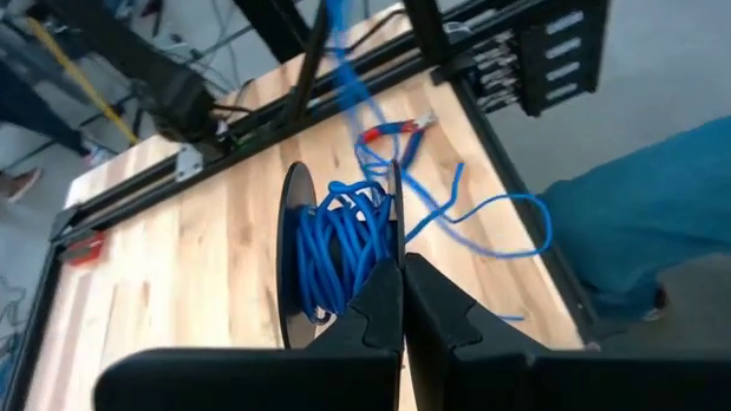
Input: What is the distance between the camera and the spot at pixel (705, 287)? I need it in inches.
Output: 33.9 in
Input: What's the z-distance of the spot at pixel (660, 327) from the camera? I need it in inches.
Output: 33.6 in
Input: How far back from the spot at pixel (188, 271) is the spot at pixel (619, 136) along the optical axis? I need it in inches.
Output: 25.7 in
